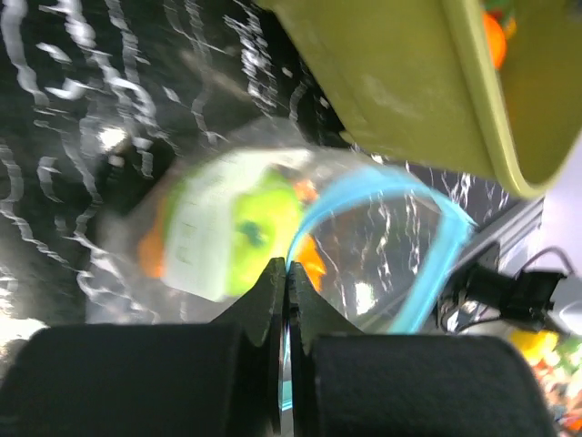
Prompt: the depth at the spot at pixel (496, 289)?
Response: 54 cm.

Prompt: Between the spot at pixel (366, 133) and the spot at pixel (345, 78), which is nearer the lens?
Response: The spot at pixel (345, 78).

Prompt: I want to know how far the spot at pixel (30, 268) is from the camera.
Response: 22 cm.

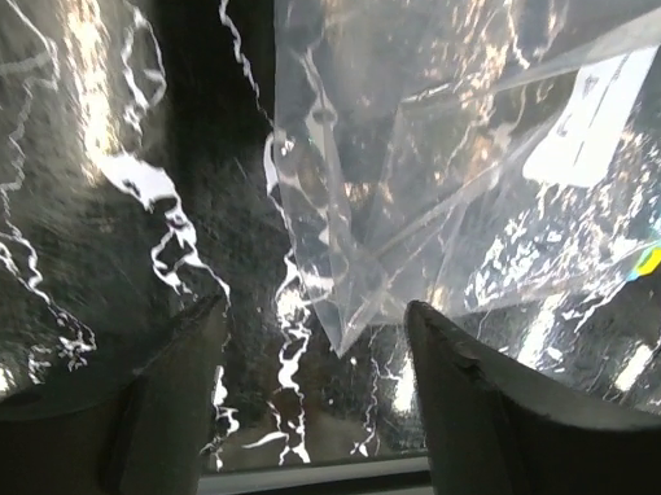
Prompt: the depth at the spot at pixel (231, 314)?
Response: 21 cm.

Prompt: Between the spot at pixel (27, 264) and the spot at pixel (117, 445), which is nearer the lens?
Response: The spot at pixel (117, 445).

Prompt: I want to know how far the spot at pixel (29, 75) is from the camera.
Response: 14 cm.

